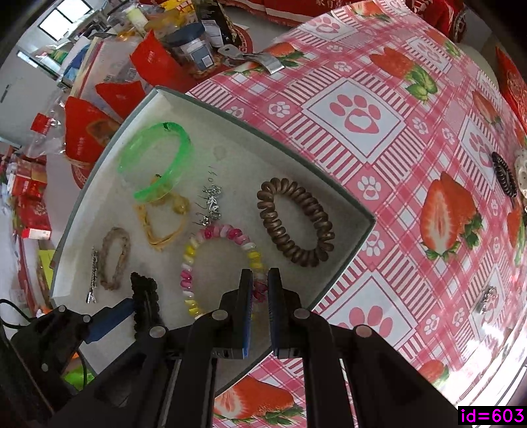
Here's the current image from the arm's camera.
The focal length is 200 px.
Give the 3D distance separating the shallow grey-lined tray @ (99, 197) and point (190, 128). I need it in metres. 0.122 meters
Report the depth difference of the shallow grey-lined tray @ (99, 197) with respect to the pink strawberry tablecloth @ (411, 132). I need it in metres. 0.034 meters
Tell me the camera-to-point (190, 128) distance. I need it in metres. 0.155 meters
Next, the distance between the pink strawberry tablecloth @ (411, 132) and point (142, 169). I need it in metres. 0.250 meters
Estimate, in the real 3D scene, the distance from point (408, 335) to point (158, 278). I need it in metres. 0.210 meters
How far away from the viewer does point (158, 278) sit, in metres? 0.148 meters
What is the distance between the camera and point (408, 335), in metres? 0.112 meters
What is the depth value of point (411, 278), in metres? 0.118 meters
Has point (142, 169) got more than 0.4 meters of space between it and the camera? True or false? false
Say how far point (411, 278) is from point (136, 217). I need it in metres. 0.233 meters
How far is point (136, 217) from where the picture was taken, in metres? 0.158 meters
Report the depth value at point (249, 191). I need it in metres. 0.142 meters
